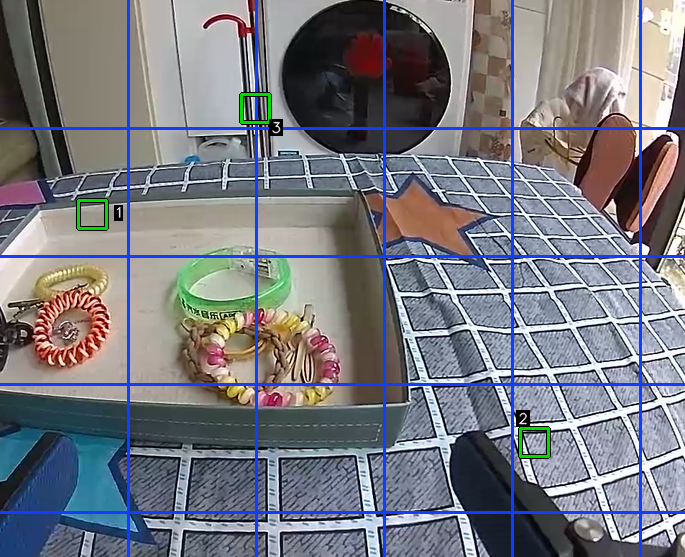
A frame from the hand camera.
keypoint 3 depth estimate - 1.100 m
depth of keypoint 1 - 0.338 m
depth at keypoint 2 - 0.212 m
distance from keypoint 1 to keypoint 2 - 0.375 m
